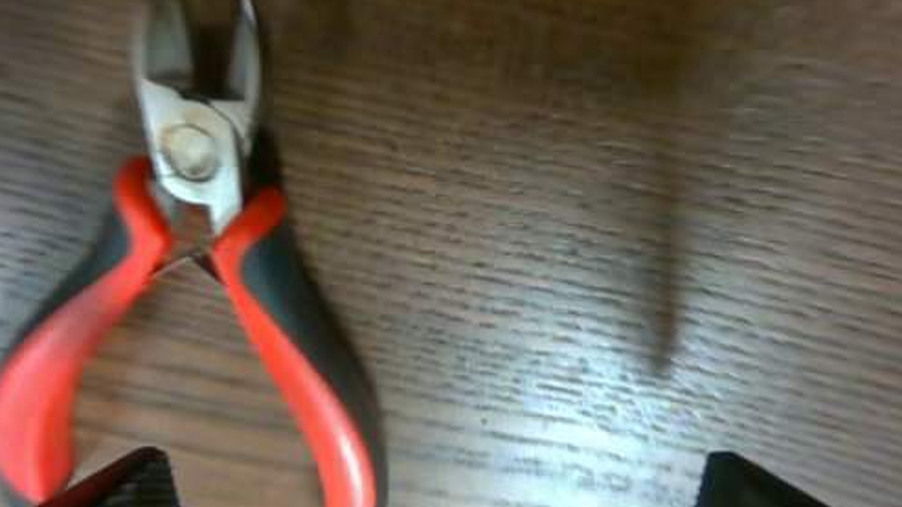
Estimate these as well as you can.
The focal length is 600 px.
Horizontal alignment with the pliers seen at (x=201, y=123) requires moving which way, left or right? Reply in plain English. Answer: In the photo, the pliers seen at (x=201, y=123) is found to the left of the gripper.
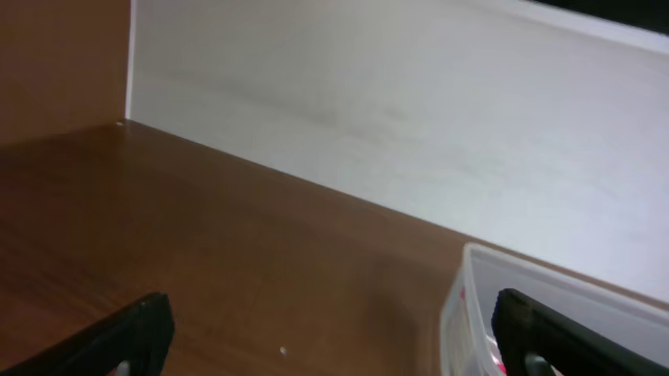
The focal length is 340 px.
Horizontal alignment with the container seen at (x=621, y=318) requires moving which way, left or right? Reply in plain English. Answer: In the photo, the container seen at (x=621, y=318) is found to the right of the gripper.
